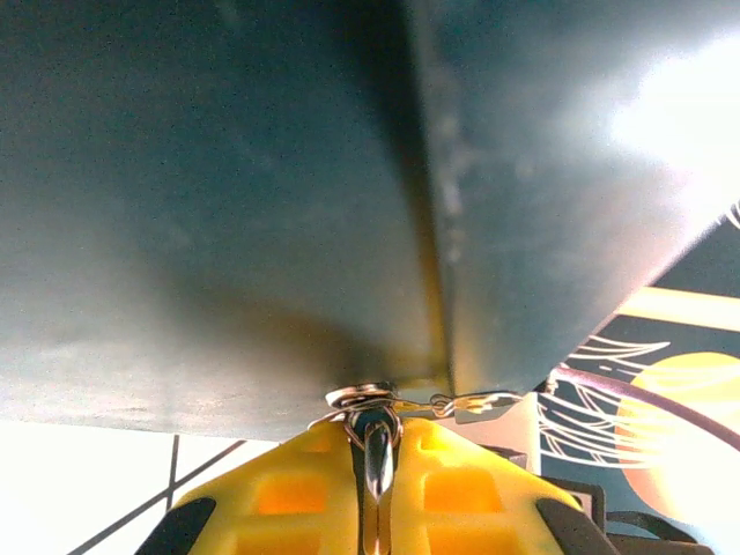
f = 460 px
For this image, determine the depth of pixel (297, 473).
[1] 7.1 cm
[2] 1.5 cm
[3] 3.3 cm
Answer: [1] 7.1 cm
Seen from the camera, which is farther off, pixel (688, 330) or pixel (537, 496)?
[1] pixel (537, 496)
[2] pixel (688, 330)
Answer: [2] pixel (688, 330)
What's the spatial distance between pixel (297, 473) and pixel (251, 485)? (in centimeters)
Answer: 0.7 cm.
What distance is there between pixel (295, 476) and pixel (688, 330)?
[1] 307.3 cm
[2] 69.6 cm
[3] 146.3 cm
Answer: [2] 69.6 cm
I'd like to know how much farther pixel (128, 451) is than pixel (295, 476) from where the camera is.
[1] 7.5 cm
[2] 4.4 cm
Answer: [1] 7.5 cm
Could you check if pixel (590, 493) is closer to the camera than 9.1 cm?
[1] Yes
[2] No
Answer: [2] No
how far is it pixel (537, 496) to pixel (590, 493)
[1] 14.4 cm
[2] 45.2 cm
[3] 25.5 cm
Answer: [1] 14.4 cm
